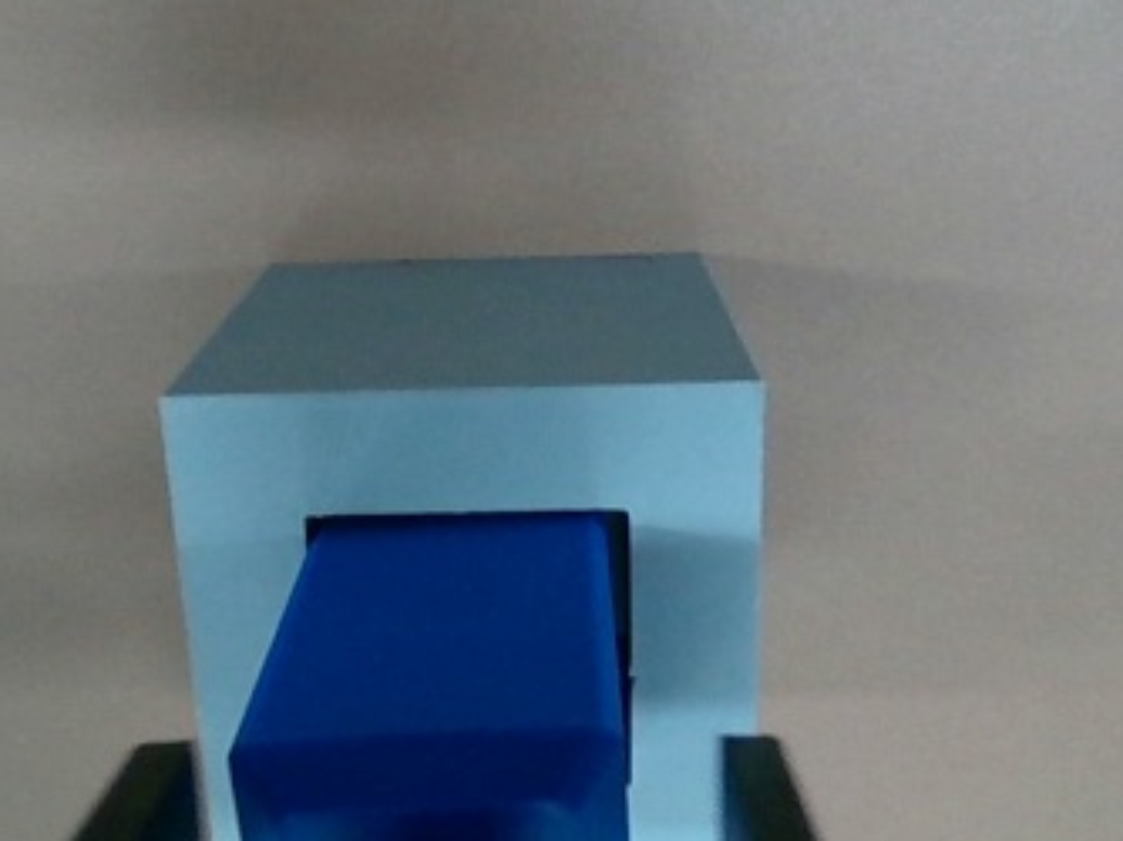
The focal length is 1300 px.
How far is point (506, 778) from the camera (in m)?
0.142
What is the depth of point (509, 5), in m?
0.252
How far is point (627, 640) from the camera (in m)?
0.205
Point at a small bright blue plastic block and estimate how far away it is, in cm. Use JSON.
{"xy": [435, 748], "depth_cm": 14.4}
